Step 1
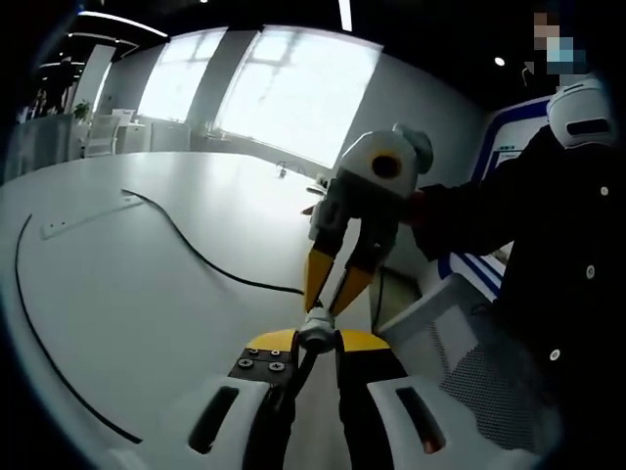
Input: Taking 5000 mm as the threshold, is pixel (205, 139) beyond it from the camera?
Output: No
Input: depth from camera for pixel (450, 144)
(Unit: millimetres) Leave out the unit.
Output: 1895
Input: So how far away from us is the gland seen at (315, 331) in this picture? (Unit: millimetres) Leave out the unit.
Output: 109
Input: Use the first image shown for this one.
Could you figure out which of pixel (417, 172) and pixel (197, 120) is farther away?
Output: pixel (197, 120)
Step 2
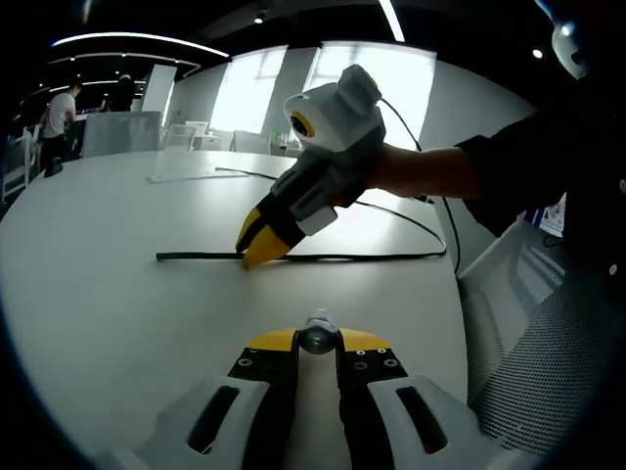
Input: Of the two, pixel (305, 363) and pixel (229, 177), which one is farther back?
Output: pixel (229, 177)
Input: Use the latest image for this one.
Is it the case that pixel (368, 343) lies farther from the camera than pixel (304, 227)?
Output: No
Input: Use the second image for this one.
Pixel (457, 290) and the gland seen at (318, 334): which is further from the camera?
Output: pixel (457, 290)
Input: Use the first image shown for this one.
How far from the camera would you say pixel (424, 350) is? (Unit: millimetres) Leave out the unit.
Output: 249
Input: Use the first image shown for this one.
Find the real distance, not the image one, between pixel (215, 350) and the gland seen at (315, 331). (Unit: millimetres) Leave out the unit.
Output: 155
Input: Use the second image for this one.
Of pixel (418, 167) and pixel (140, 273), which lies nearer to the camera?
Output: pixel (140, 273)
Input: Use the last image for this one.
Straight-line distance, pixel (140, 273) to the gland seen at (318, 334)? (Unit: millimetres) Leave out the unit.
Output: 158
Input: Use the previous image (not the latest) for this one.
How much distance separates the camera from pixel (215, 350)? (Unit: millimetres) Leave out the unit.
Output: 186
